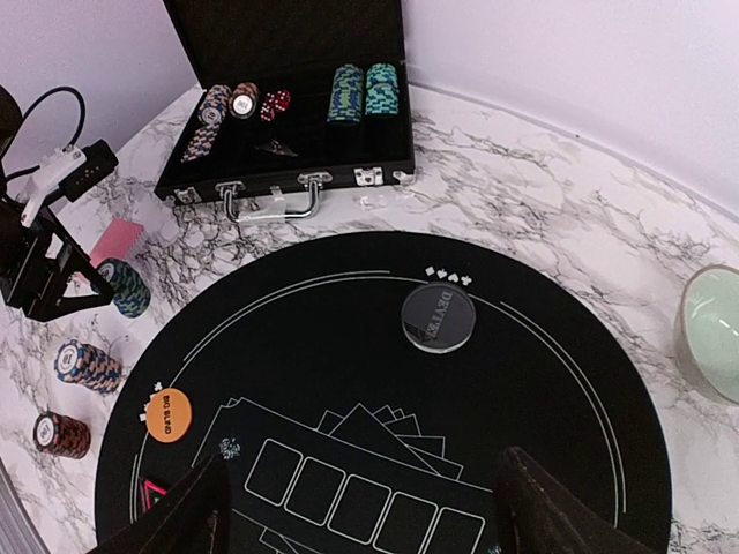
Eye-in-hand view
The gripper tips — how far from the dealer disc at pixel (439, 316)?
(A) 6 centimetres
(B) 3 centimetres
(C) 11 centimetres
(D) 23 centimetres
=> (D)
